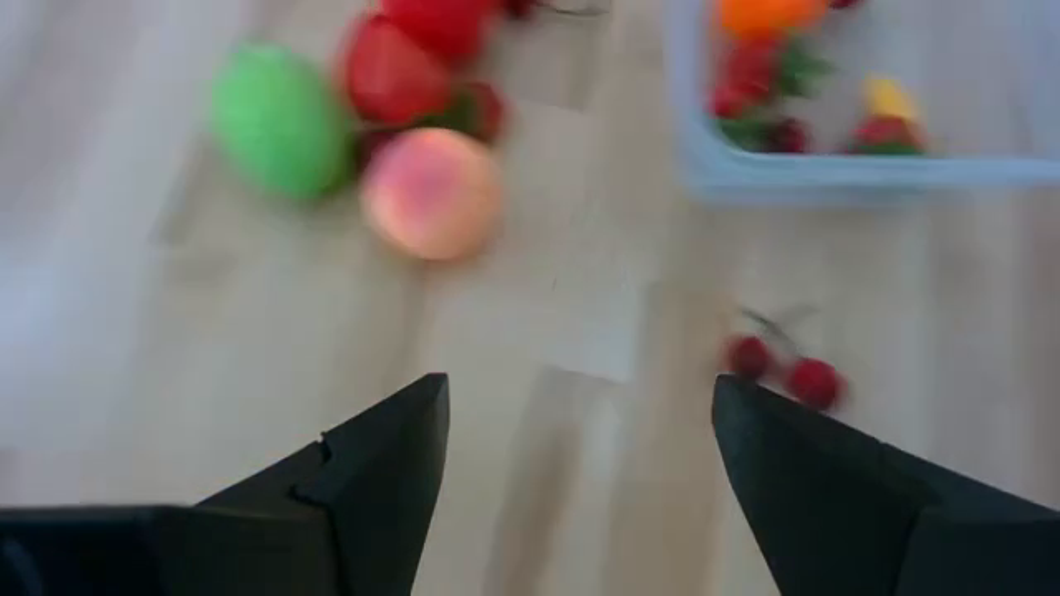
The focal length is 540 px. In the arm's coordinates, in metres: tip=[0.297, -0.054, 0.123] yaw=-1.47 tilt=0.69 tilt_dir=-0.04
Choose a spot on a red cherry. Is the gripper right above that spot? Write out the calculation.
Red cherry: pixel (815, 383)
Where the gripper would land: (528, 443)
Gap right in the image ≈ 0.119 m
Gap up in the image ≈ 0.022 m
Image right, in the arm's axes = (cos(yaw), sin(yaw)) = (cos(-1.47), sin(-1.47)) = (0.101, -0.995)
Image up, in the arm's axes = (-sin(yaw), cos(yaw)) = (0.995, 0.101)
Move = gap right · image right + gap up · image up = 0.119 · (0.101, -0.995) + 0.022 · (0.995, 0.101) = (0.034, -0.116) m
Goal = tip + move = (0.297, -0.054) + (0.034, -0.116) = (0.331, -0.170) m
Length of the move = √(0.034² + (-0.116)²) = 0.121 m
Lined up (within 0.02 m)? 0.121 ≥ 0.02, so no
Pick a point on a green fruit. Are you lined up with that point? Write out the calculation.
Green fruit: pixel (282, 121)
Where the gripper would land: (528, 443)
Gap right in the image ≈ -0.102 m
Gap up in the image ≈ 0.120 m
Image right, in the arm's axes = (cos(yaw), sin(yaw)) = (cos(-1.47), sin(-1.47)) = (0.101, -0.995)
Image up, in the arm's axes = (-sin(yaw), cos(yaw)) = (0.995, 0.101)
Move = gap right · image right + gap up · image up = -0.102 · (0.101, -0.995) + 0.120 · (0.995, 0.101) = (0.109, 0.114) m
Goal = tip + move = (0.297, -0.054) + (0.109, 0.114) = (0.406, 0.060) m
Length of the move = √(0.109² + 0.114²) = 0.158 m
Lined up (within 0.02 m)? 0.158 ≥ 0.02, so no
